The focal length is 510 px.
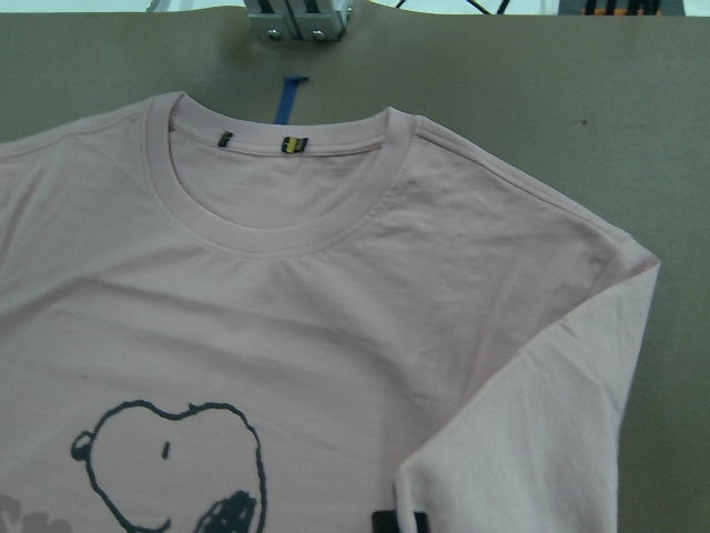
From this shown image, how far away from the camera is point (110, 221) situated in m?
0.340

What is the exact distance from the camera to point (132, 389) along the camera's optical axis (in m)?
0.295

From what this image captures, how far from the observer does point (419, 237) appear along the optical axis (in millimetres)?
291

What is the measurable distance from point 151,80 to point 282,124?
117 millimetres

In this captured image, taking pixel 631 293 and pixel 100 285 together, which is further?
pixel 100 285

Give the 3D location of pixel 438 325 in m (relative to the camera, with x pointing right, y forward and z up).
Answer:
(0.044, 0.271, -0.032)

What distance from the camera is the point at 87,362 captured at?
0.307 m

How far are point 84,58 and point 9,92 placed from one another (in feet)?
0.224

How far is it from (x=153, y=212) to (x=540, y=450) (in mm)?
268

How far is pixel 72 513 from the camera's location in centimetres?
27.7

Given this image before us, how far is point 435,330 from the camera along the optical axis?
271 millimetres

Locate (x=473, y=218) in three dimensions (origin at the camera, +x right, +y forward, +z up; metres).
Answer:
(0.066, 0.288, 0.026)

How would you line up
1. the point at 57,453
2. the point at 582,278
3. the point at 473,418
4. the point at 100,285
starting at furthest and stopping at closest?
the point at 100,285
the point at 57,453
the point at 582,278
the point at 473,418

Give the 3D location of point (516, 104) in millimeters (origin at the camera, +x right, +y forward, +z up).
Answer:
(96, 307, 96)

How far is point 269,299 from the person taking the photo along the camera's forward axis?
29.6cm

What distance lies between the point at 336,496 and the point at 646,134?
0.833 ft

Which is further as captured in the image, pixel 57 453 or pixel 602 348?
pixel 57 453

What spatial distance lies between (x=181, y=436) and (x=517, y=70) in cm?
29.0

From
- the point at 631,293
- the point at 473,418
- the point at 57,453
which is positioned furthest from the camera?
the point at 57,453

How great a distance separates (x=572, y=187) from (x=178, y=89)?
0.275 metres

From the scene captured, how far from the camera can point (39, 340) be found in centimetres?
32.0

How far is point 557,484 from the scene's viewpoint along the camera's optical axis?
0.629 feet

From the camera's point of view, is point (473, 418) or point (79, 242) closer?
point (473, 418)
